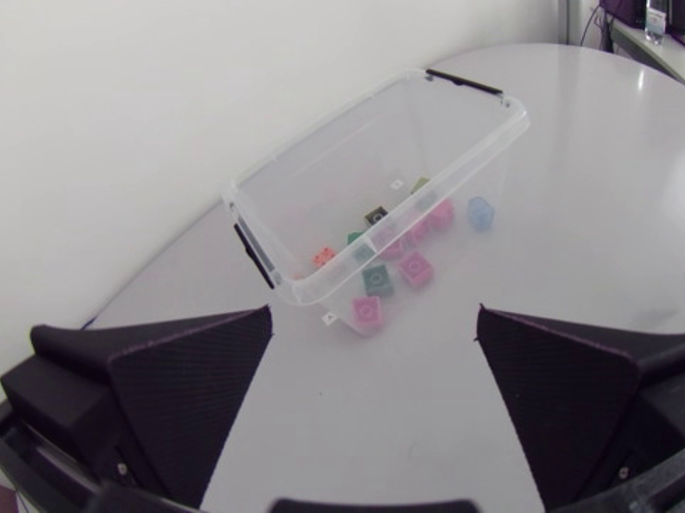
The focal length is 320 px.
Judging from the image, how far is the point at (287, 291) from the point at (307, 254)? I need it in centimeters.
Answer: Taking depth into account, the point at (287, 291) and the point at (307, 254) are 20.0 centimetres apart.
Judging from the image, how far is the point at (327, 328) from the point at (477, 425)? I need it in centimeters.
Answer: Taking depth into account, the point at (327, 328) and the point at (477, 425) are 21.0 centimetres apart.
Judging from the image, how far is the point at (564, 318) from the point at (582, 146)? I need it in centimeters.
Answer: Taking depth into account, the point at (564, 318) and the point at (582, 146) are 32.1 centimetres apart.
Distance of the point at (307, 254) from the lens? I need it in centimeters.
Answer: From the viewpoint of this photo, the point at (307, 254) is 42.8 centimetres away.
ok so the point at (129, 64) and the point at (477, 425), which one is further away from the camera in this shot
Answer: Of the pair the point at (129, 64) and the point at (477, 425), the one farther out is the point at (129, 64).
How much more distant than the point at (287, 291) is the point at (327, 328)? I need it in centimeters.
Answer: Relative to the point at (287, 291), the point at (327, 328) is further back by 16.6 centimetres.
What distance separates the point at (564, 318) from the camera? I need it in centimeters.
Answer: The z-distance from the camera to the point at (564, 318) is 29.6 centimetres.
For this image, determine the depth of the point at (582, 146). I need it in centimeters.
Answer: The distance between the camera and the point at (582, 146) comes out to 41.0 centimetres.
